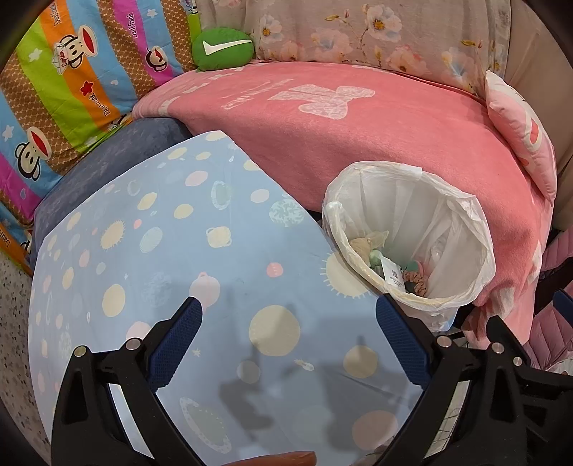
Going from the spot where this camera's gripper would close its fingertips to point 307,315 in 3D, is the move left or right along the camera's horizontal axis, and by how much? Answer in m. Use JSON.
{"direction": "right", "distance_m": 0.021}

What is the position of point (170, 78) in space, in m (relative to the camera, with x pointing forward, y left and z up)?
(0.842, 0.624, 0.824)

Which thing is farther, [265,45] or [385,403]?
[265,45]

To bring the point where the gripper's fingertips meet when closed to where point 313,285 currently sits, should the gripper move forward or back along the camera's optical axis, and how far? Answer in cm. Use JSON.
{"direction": "forward", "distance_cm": 10.7}

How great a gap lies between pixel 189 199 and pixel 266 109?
27.5 cm

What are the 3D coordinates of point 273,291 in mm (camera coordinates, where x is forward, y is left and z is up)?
(236, 15, -65)

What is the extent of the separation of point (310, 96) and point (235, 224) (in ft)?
1.334

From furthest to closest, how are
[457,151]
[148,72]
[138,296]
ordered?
[148,72] > [457,151] > [138,296]

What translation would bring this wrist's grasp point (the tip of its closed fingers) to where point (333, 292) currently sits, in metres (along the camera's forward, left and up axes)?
(0.099, -0.050, -0.030)

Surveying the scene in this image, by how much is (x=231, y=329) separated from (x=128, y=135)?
2.958 feet

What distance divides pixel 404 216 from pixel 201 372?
416mm

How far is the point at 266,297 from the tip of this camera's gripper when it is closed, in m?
0.111

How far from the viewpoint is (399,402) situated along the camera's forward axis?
0.148 m

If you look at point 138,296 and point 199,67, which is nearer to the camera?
point 138,296

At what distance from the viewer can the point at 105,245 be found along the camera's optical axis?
0.977 ft

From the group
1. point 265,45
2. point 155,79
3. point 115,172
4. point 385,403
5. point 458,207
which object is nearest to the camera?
point 385,403

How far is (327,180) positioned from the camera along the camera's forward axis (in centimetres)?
45.2

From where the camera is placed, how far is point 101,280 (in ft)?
0.834

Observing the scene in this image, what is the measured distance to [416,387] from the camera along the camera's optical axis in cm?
15.4

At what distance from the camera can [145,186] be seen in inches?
15.12

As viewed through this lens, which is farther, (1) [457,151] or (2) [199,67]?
(2) [199,67]

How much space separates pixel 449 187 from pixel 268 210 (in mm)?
291

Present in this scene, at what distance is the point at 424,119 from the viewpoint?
0.399 m

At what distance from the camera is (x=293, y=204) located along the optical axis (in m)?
0.315

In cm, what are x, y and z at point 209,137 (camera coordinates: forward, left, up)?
(48.6, 19.2, 23.6)

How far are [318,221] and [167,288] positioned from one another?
42.3cm

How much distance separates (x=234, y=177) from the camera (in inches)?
14.41
